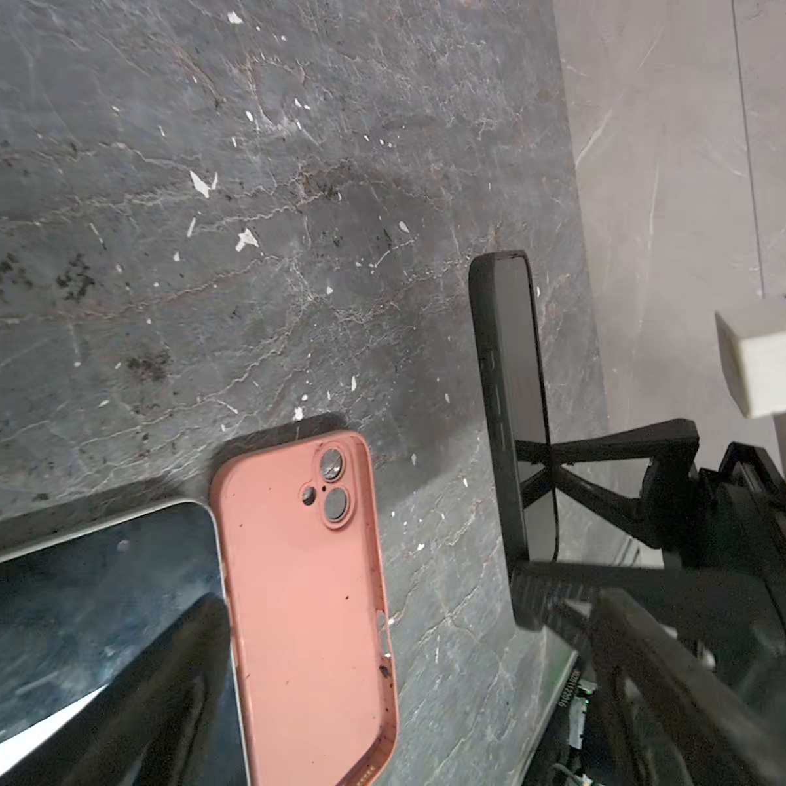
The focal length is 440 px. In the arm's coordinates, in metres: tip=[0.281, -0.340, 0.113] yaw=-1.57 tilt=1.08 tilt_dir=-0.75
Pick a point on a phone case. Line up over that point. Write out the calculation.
Phone case: at (302, 563)
Going straight down, the gripper lands at: (412, 624)
Gap right in the picture ≈ 0.045 m (measured in the arm's xy plane; from this camera angle, the point appears left of the landing spot)
Gap up in the picture ≈ -0.002 m
Picture right, in the arm's axes = (cos(yaw), sin(yaw)) = (cos(-1.57), sin(-1.57)) = (0.001, -1.000)
Picture up, in the arm's axes = (-sin(yaw), cos(yaw)) = (1.000, 0.001)
Move = gap right × picture right + gap up × picture up = 0.045 × (0.001, -1.000) + (-0.002) × (1.000, 0.001) = (-0.002, -0.045) m
Goal = tip + move = (0.281, -0.340) + (-0.002, -0.045) = (0.279, -0.385) m
Distance to move = √((-0.002)² + (-0.045)²) = 0.045 m
Lined up already (within 0.02 m)? 0.045 ≥ 0.02, so no
